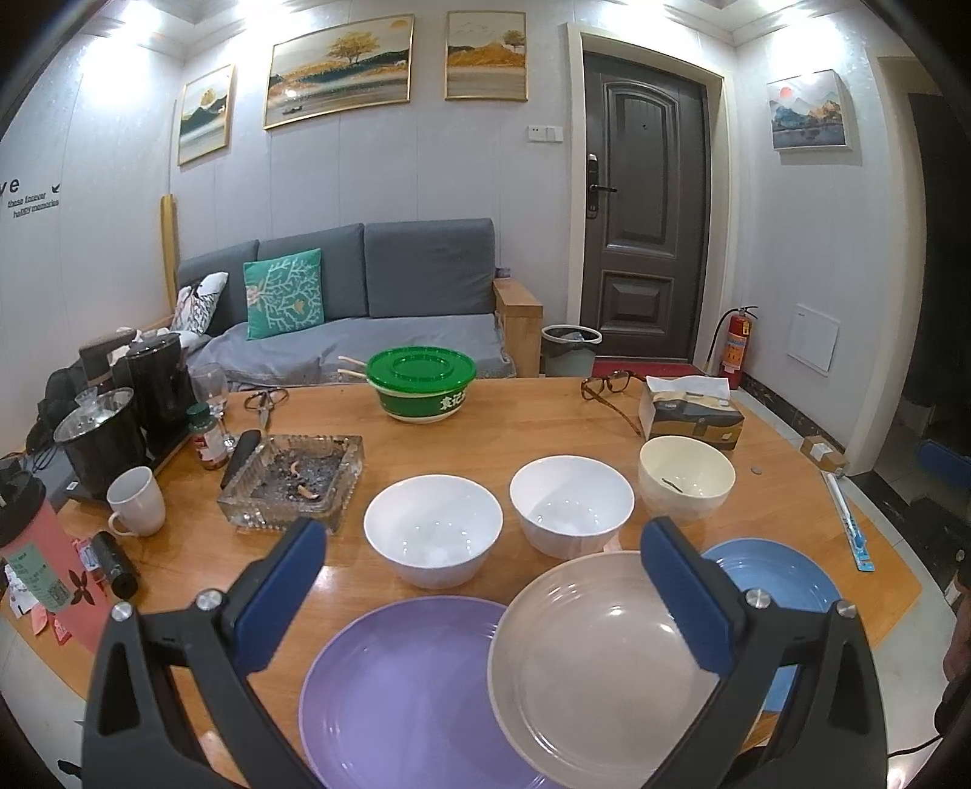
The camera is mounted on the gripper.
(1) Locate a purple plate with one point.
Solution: x=395, y=692
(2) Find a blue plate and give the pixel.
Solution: x=783, y=582
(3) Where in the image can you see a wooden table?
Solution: x=503, y=437
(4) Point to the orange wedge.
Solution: not found
